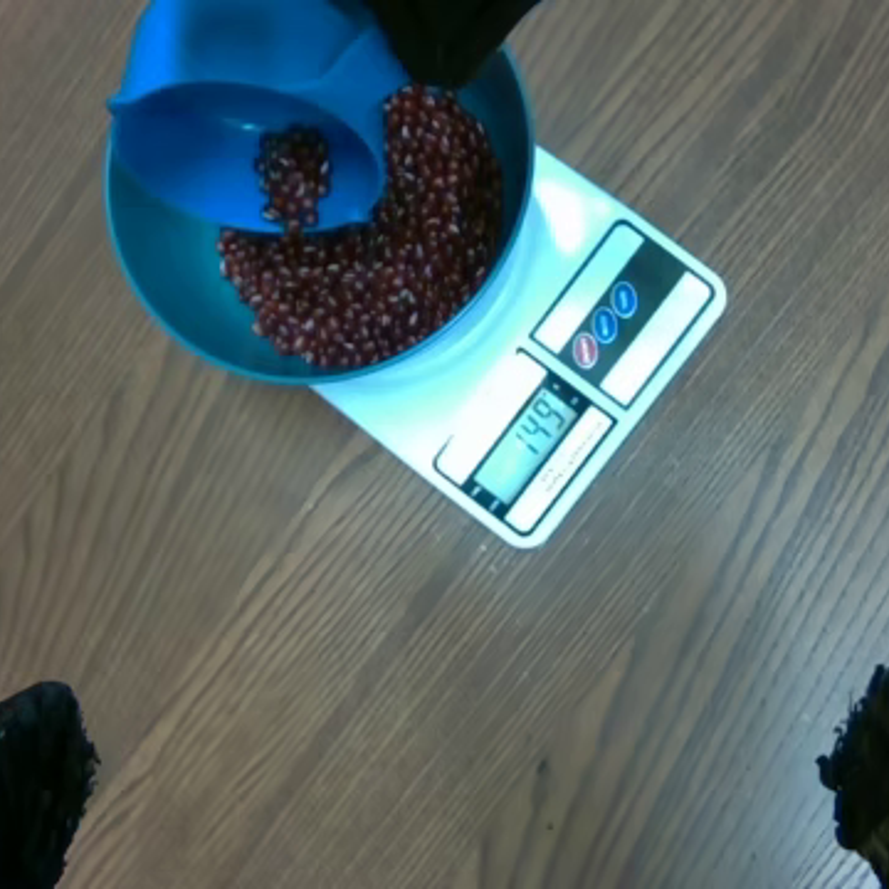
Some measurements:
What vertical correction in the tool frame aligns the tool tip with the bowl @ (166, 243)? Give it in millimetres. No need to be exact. Up 2 mm.
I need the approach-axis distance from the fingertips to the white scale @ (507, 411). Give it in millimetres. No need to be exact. 263 mm.
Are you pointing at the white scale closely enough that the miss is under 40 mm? No.
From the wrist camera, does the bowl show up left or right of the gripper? Left.
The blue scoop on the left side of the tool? Yes.
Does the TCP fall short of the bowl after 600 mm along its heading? No.
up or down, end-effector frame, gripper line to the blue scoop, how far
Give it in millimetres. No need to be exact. Up 68 mm.
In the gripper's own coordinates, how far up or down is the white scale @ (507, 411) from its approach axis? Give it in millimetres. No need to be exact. Down 74 mm.
